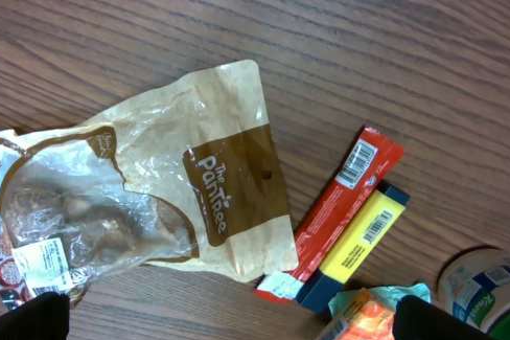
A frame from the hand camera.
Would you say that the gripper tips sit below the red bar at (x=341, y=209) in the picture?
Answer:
Yes.
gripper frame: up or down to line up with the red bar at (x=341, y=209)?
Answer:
For pointing at the red bar at (x=341, y=209), the required vertical shift in gripper coordinates is down.
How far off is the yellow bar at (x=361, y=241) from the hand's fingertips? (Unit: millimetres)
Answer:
It measures 179mm.
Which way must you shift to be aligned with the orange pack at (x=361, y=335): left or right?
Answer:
It's right for the orange pack at (x=361, y=335).
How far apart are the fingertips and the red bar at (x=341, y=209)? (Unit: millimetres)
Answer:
It's 167mm.
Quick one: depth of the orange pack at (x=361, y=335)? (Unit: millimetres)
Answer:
It's 245mm away.
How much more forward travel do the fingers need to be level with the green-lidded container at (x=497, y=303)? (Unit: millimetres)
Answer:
Around 97mm forward.
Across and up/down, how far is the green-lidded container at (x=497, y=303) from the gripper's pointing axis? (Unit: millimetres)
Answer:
Shift 172mm to the right and 89mm down.
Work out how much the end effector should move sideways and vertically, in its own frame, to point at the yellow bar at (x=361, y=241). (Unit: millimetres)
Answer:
The gripper should go 92mm to the right and 68mm down.
